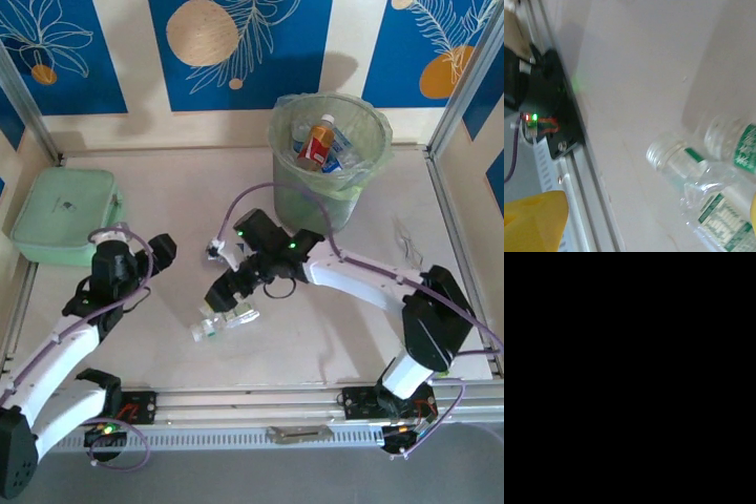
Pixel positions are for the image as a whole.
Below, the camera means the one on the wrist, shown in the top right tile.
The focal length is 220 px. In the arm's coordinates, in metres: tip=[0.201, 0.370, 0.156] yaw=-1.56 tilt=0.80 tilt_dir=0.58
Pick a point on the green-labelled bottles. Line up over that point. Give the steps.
Green-labelled bottles: pixel (747, 148)
Going straight down, the gripper lands at: (715, 185)
Gap right in the image ≈ 0.025 m
Gap up in the image ≈ 0.028 m
Image right, in the arm's axes = (cos(yaw), sin(yaw)) = (cos(-1.56), sin(-1.56)) = (0.011, -1.000)
Image up, in the arm's axes = (-sin(yaw), cos(yaw)) = (1.000, 0.011)
Move = gap right × image right + gap up × image up = 0.025 × (0.011, -1.000) + 0.028 × (1.000, 0.011) = (0.028, -0.025) m
New position = tip + move = (0.201, 0.370) + (0.028, -0.025) = (0.229, 0.345) m
Length of the move = √(0.028² + (-0.025)²) = 0.038 m
Lined up before the move (within 0.02 m)? 0.038 ≥ 0.02, so no
